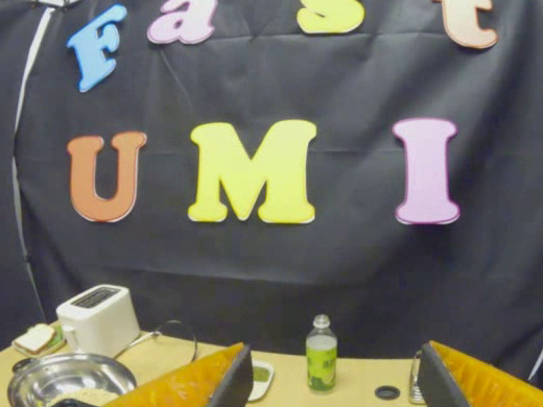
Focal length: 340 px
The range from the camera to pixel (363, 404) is 54.6 cm.
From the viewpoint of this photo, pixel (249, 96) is 89.8 cm away.
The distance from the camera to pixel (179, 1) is 92.5 cm.
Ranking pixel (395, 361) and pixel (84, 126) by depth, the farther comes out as pixel (84, 126).
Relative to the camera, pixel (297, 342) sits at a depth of 88.8 cm.
